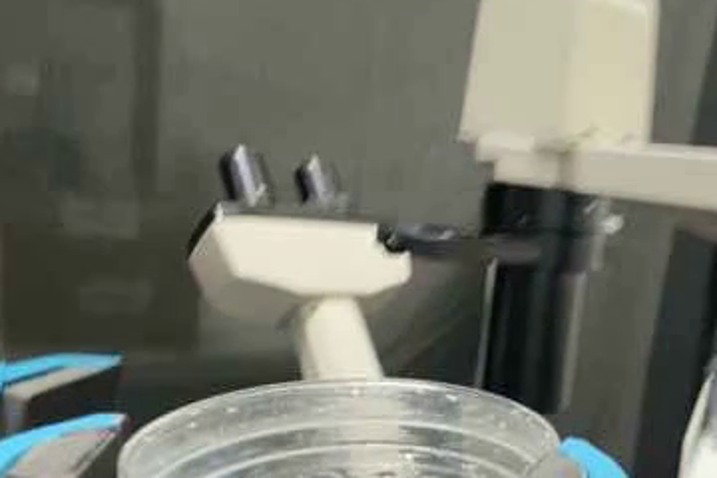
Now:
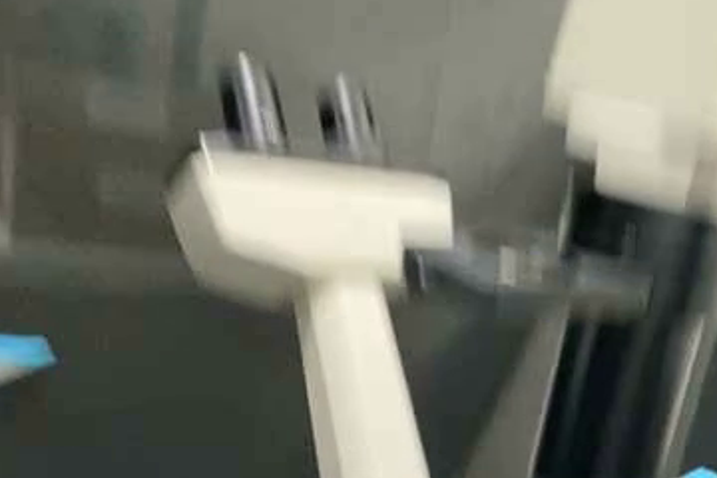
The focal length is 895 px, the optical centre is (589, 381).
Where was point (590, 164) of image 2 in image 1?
[492, 164]
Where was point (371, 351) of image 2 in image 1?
[347, 341]
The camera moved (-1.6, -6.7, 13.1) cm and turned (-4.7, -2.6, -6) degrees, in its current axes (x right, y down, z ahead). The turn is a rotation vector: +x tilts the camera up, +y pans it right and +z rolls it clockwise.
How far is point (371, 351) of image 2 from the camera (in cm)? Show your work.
In image 1: (347, 341)
Lens distortion: small
With the camera's turn undone = (347, 341) rotated by (4.7, 2.6, 6) degrees = (398, 245)
Disparity in y = 245 − 351 = -106 px
Pixels from centre = 245 − 381 = -136 px
Depth = (focal length × move down − pixels from centre × move ahead) / disparity = (895 × (-6.7) − (-136) × 13.1) / (-106) = (-5996.5 − (-1781.6)) / (-106) = -4214.9 / (-106) = 39.8 cm
